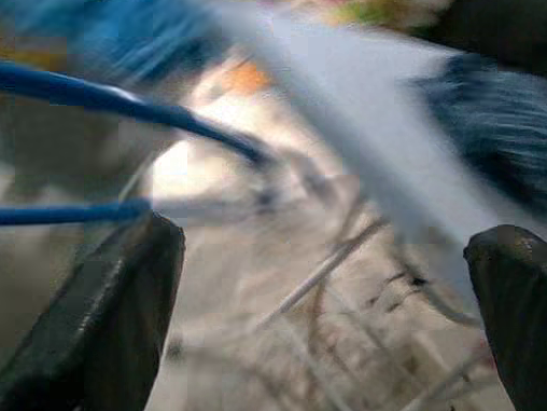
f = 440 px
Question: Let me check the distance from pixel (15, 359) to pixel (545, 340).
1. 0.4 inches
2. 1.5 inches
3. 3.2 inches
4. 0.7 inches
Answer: 3. 3.2 inches

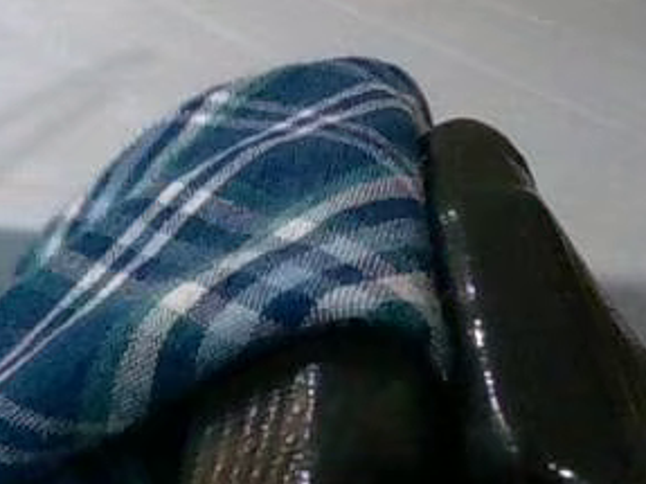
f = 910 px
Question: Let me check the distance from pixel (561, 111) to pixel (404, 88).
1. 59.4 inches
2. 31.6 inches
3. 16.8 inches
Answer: 3. 16.8 inches

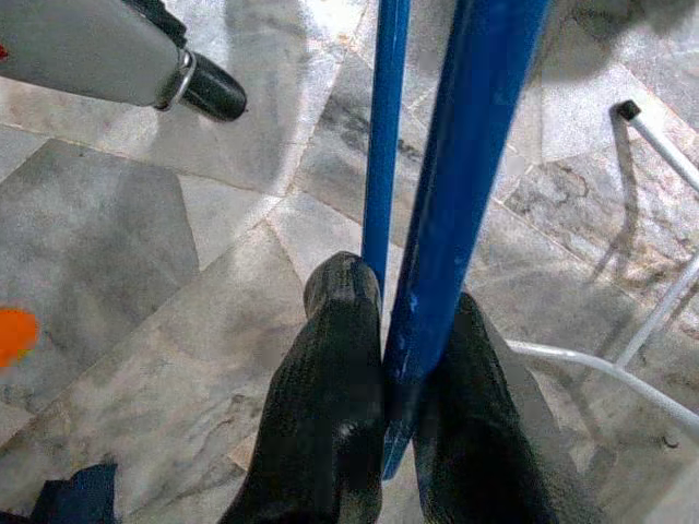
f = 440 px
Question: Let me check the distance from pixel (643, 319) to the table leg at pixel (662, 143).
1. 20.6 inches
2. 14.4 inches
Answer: 2. 14.4 inches

